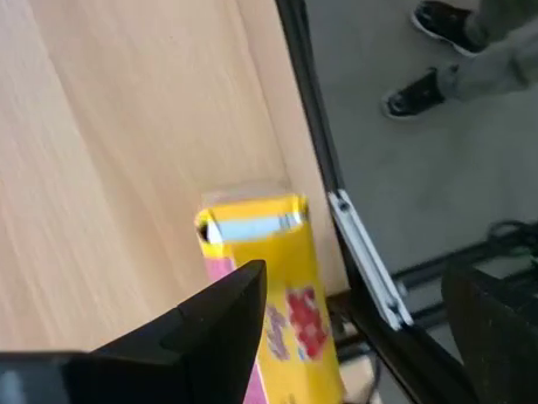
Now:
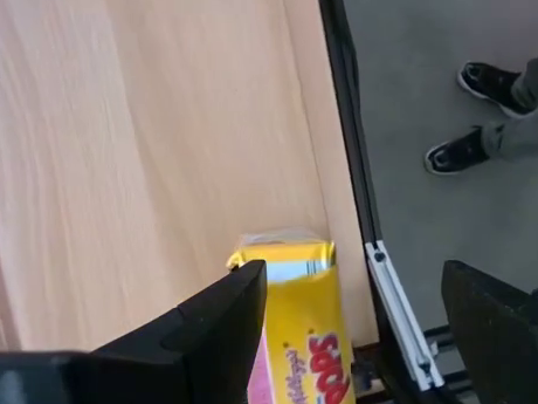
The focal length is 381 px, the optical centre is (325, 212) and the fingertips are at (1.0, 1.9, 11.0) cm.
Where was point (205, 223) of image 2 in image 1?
[159, 186]
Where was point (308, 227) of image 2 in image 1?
[269, 180]
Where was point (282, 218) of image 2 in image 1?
[241, 174]
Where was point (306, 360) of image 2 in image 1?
[285, 314]
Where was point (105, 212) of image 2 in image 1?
[47, 187]
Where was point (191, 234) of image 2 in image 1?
[145, 200]
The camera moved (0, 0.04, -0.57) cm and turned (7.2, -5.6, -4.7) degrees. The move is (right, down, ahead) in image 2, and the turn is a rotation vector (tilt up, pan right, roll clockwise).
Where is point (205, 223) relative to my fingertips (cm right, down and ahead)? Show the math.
In image 1: (159, 186)
Lens distortion: small
Without the rotation = (159, 186) rotated by (-7.2, 5.6, 4.7) degrees = (203, 222)
Disparity in x = 203 − 205 = -2 px, too small to triangulate
Estimated depth ≈ 24.0 cm
Right of the camera = (x − centre x) × depth ÷ focal length = (205 − 325) × 24.0 ÷ 381 = -7.6 cm
Down from the camera = (y − centre y) × depth ÷ focal length = (223 − 212) × 24.0 ÷ 381 = 0.7 cm
Offset = (right, down, depth) − fingertips = (-7.6, 0.7, 24.0) − (1.0, 1.9, 11.0) = (-8.6, -1.2, 13.0) cm
Would the fingertips close on that exact spot? no
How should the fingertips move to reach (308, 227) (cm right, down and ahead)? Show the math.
In image 1: (269, 180)
Lens distortion: small
Without the rotation = (269, 180) rotated by (-7.2, 5.6, 4.7) degrees = (308, 225)
Disparity in y = 225 − 227 = -2 px, too small to triangulate
Estimated depth ≈ 24.9 cm
Right of the camera = (x − centre x) × depth ÷ focal length = (308 − 325) × 24.9 ÷ 381 = -1.1 cm
Down from the camera = (y − centre y) × depth ÷ focal length = (227 − 212) × 24.9 ÷ 381 = 1.0 cm
Offset = (right, down, depth) − fingertips = (-1.1, 1.0, 24.9) − (1.0, 1.9, 11.0) = (-2.1, -0.9, 13.9) cm
Would the fingertips close on that exact spot? no
